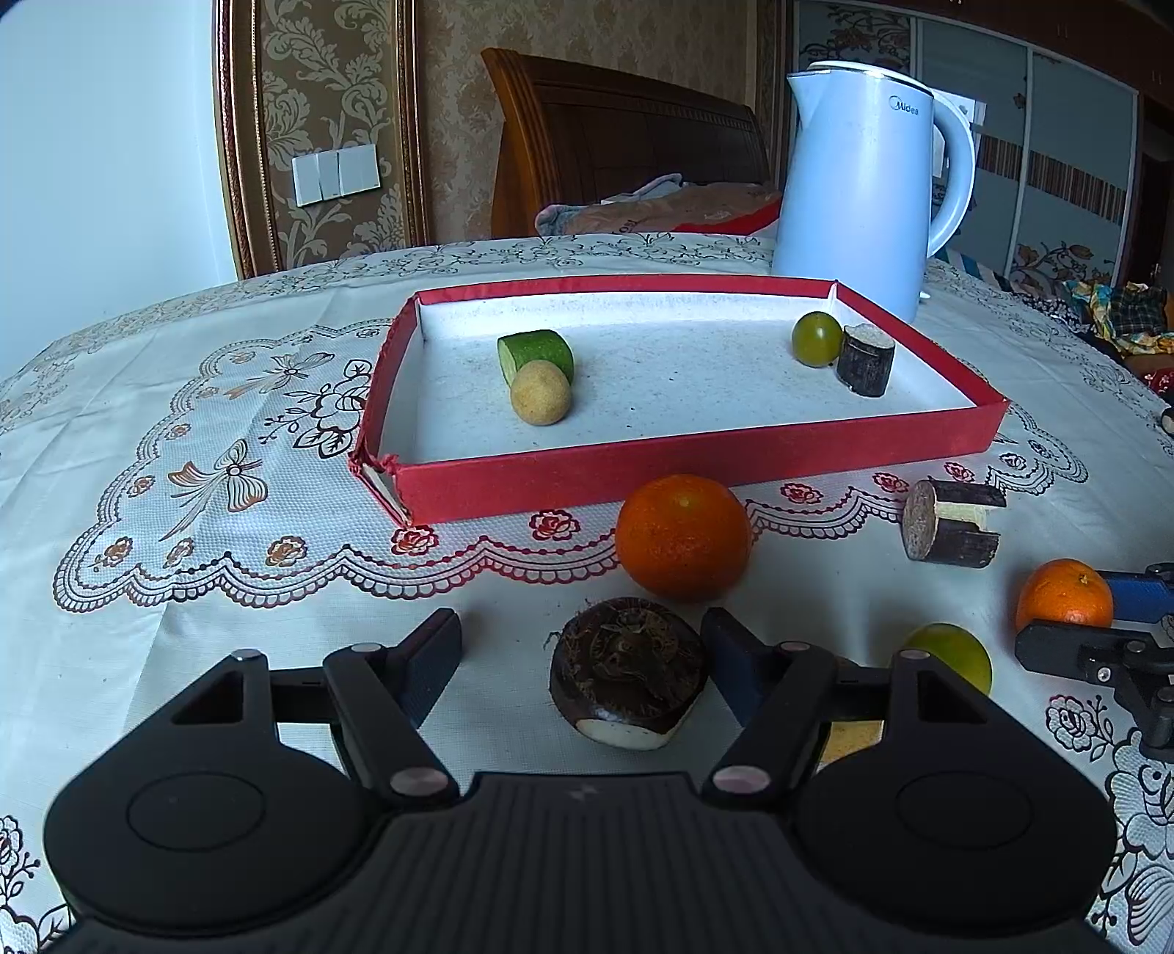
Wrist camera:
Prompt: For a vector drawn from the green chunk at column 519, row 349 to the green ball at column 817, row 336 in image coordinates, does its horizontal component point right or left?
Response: right

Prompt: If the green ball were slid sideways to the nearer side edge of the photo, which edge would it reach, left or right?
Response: right

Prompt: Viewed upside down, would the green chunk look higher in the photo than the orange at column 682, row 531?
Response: no

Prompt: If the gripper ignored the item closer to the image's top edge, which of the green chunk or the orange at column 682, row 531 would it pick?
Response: the orange

